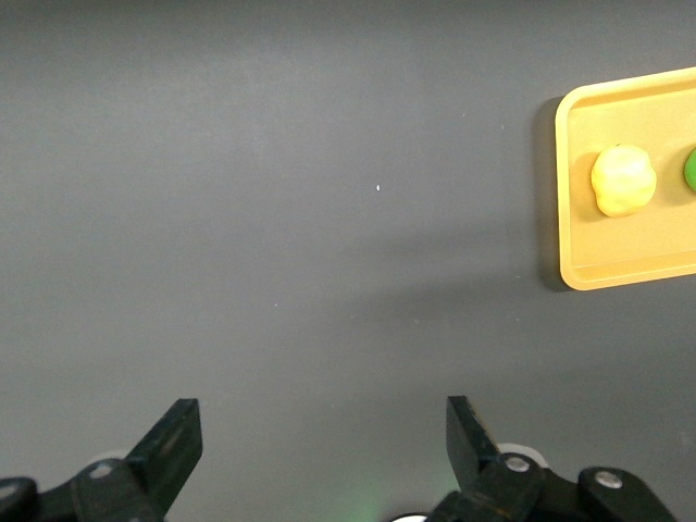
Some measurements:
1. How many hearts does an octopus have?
An octopus has three hearts.
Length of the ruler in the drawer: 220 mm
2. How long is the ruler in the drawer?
220 mm
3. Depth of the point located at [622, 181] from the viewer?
About 50.5 cm
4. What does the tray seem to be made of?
Plastic
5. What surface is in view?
A plain grey surface
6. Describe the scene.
A yellow tray sits at the upper right on a mostly empty grey surface, holding a lumpy yellow object and part of a green one. Two black gripper fingers reach in from the bottom edge.
